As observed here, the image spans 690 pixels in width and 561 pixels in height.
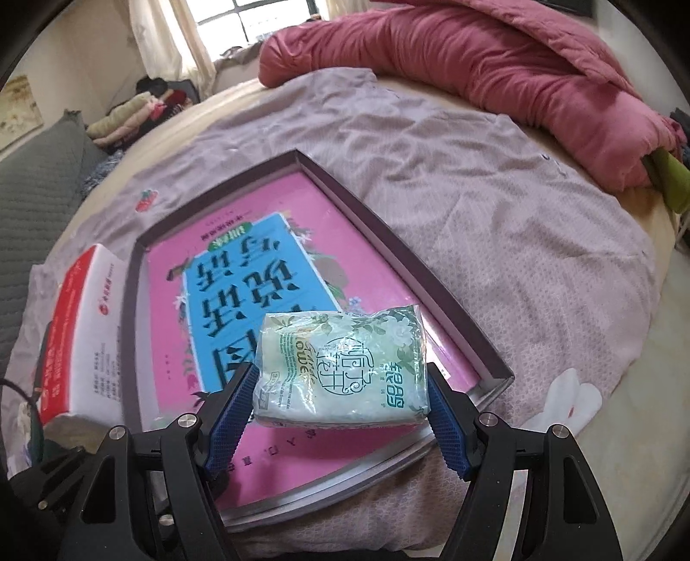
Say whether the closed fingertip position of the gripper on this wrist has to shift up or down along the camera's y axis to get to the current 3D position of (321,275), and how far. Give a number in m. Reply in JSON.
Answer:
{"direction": "up", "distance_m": 0.051}

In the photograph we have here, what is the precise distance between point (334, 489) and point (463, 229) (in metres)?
0.196

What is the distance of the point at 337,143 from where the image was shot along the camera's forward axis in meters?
0.314

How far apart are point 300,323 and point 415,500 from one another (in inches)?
4.68

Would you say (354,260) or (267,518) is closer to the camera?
(267,518)

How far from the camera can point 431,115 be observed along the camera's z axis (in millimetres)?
272

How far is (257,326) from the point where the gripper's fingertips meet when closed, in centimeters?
8.2

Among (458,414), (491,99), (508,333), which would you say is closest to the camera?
(458,414)

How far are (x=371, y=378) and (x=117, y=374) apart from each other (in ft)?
0.625

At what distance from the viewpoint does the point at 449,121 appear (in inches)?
10.59

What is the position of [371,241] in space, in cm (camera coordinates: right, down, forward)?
(2.5, -4.2, 20.7)

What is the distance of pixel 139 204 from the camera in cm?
38.9

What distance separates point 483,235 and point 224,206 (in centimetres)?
27.0

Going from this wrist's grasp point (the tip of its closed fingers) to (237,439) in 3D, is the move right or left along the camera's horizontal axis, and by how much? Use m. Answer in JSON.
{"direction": "left", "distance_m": 0.040}

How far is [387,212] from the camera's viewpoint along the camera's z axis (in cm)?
22.5

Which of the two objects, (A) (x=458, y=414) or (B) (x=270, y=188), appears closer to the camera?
(A) (x=458, y=414)

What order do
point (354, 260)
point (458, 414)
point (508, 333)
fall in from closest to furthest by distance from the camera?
point (458, 414), point (508, 333), point (354, 260)

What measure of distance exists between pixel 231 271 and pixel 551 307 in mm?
259

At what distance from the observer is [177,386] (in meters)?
0.167

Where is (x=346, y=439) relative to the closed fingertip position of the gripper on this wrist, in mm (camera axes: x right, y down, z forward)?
(2, 44, 3)

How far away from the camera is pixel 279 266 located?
0.212 m

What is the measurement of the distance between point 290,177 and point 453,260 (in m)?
0.210

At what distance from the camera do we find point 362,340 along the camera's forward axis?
112mm

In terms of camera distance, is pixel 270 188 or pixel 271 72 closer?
pixel 270 188

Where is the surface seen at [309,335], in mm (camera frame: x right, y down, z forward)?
(-14, 18, 116)

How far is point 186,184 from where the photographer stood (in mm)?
369

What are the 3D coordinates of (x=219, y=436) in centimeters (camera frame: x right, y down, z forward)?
(-3.9, 4.6, 7.2)
